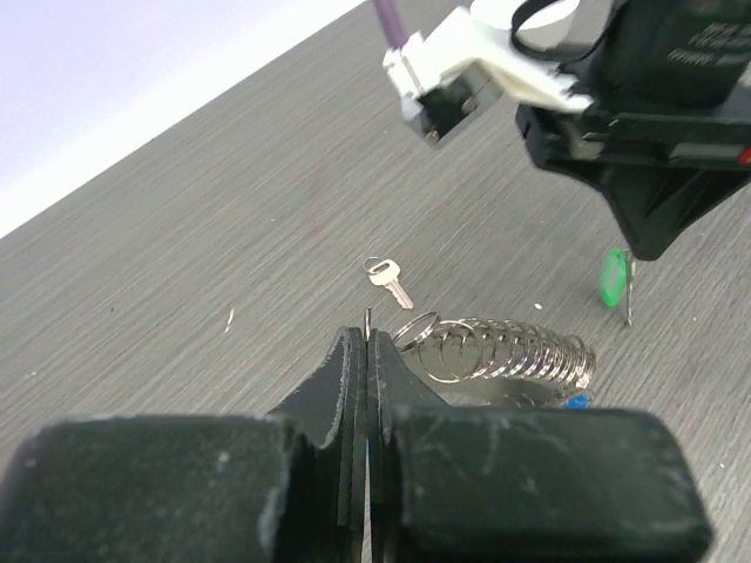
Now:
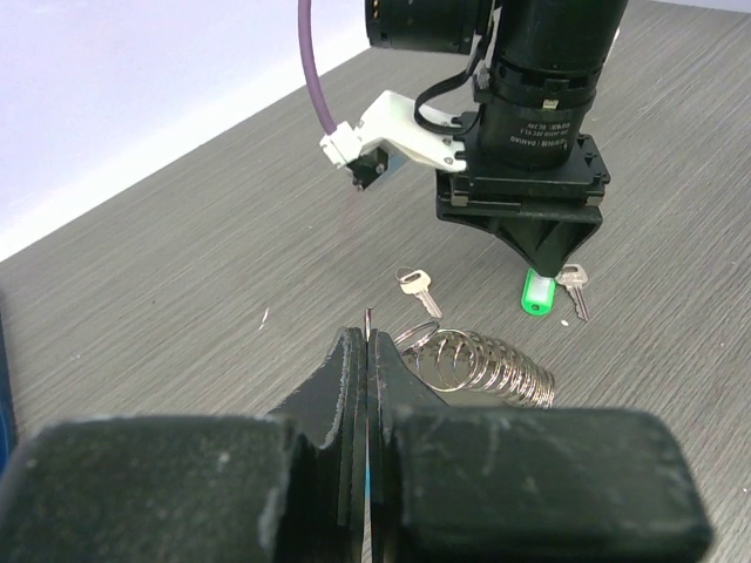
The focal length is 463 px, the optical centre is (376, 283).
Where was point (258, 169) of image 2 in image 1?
[215, 161]
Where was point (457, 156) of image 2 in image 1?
moved
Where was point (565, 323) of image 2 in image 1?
[538, 306]
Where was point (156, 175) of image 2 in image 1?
[107, 173]
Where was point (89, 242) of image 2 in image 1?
[39, 249]
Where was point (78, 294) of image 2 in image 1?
[29, 307]
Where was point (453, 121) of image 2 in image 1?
moved
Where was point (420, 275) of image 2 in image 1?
[389, 264]
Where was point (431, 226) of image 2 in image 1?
[397, 213]
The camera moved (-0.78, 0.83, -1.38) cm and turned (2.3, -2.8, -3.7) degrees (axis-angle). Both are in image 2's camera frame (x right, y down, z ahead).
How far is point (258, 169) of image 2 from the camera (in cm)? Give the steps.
Match in image 1: (215, 161)
Lens distortion: small
Corrected for the turn = (215, 161) rotated by (-2.3, 2.8, 3.7) degrees = (249, 173)
Disparity in x = 249 - 258 = -9 px, too small to triangulate
Estimated depth ≈ 54.3 cm
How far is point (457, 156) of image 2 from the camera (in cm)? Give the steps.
Match in image 1: it moved, so can't triangulate
Estimated depth ≈ 26.2 cm
